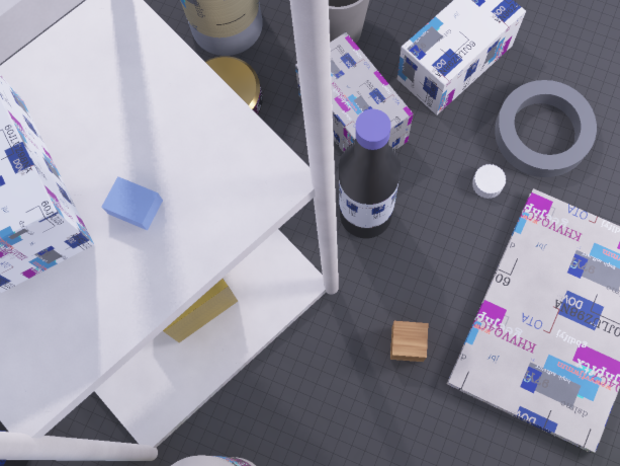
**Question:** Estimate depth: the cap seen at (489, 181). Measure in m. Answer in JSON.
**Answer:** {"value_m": 0.840}

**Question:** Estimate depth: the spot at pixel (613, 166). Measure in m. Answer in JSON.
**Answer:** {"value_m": 0.856}

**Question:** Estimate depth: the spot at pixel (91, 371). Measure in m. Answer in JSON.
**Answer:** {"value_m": 0.488}

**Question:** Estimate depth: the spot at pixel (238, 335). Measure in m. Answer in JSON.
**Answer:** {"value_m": 0.803}

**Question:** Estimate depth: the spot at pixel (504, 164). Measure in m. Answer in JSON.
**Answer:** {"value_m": 0.863}

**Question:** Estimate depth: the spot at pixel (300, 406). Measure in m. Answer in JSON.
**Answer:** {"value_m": 0.792}

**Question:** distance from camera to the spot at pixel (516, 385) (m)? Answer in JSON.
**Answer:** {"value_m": 0.772}

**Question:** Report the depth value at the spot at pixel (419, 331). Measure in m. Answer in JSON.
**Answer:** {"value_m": 0.774}

